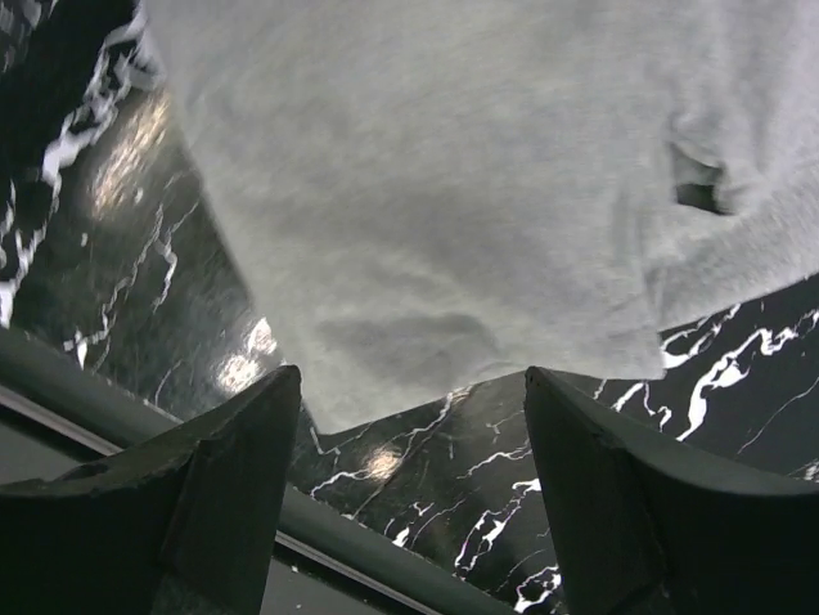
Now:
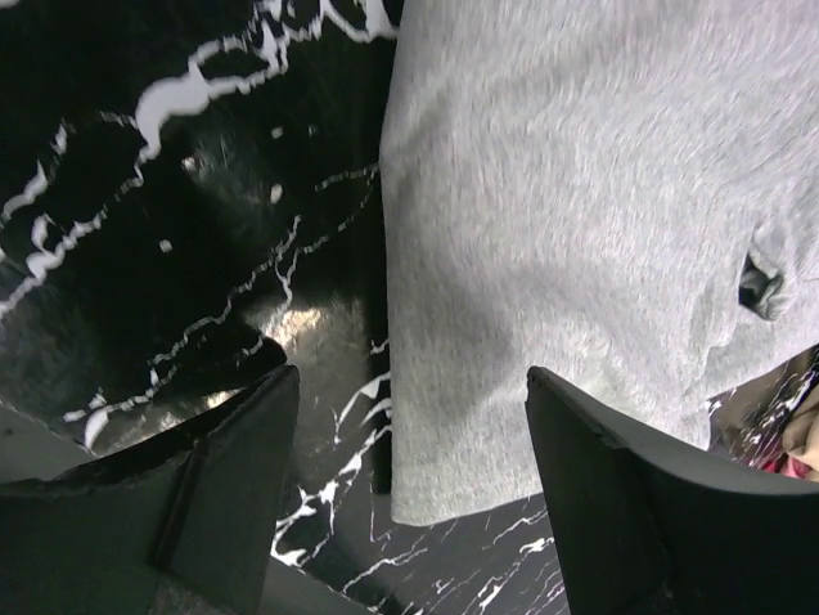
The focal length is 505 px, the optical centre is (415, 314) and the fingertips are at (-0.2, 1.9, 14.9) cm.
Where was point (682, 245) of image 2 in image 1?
[553, 156]
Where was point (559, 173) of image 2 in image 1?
[334, 130]
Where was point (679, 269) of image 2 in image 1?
[562, 182]
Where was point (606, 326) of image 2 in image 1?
[443, 247]
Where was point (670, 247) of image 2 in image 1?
[536, 162]
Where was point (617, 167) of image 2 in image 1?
[412, 108]
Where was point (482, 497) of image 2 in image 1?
[357, 409]
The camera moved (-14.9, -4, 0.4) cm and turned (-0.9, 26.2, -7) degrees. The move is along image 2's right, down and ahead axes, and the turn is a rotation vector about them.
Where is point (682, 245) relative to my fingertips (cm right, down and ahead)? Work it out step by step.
Same point in image 1: (553, 156)
Lens distortion: small
With the camera's turn undone = (553, 156) rotated by (0.9, -26.2, 7) degrees = (337, 155)
Parallax in x = 337 − 682 = -345 px
Pixels from centre = 337 − 415 = -78 px
Depth = (focal length × move right − pixels from centre × move ahead) / parallax = (505 × (-14.9) − (-78) × 0.4) / (-345) = (-7524.5 − (-31.2)) / (-345) = -7493.3 / (-345) = 21.7 cm
Right of the camera = (x − centre x) × depth / focal length = (682 − 415) × 21.7 / 505 = 11.5 cm
Down from the camera = (y − centre y) × depth / focal length = (245 − 314) × 21.7 / 505 = -3.0 cm
Offset = (right, down, depth) − fingertips = (11.5, -3.0, 21.7) − (-0.2, 1.9, 14.9) = (11.7, -4.9, 6.8) cm
Between the fingers? no
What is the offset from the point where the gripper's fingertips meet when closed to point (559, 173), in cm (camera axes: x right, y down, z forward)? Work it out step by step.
Same point in image 1: (334, 130)
Lens distortion: small
With the camera's turn undone = (334, 130) rotated by (0.9, -26.2, 7) degrees = (88, 57)
Parallax in x = 88 − 559 = -471 px
Pixels from centre = 88 − 415 = -327 px
Depth = (focal length × move right − pixels from centre × move ahead) / parallax = (505 × (-14.9) − (-327) × 0.4) / (-471) = (-7524.5 − (-130.8)) / (-471) = -7393.7 / (-471) = 15.7 cm
Right of the camera = (x − centre x) × depth / focal length = (559 − 415) × 15.7 / 505 = 4.5 cm
Down from the camera = (y − centre y) × depth / focal length = (173 − 314) × 15.7 / 505 = -4.4 cm
Offset = (right, down, depth) − fingertips = (4.5, -4.4, 15.7) − (-0.2, 1.9, 14.9) = (4.7, -6.3, 0.8) cm
Between the fingers? no
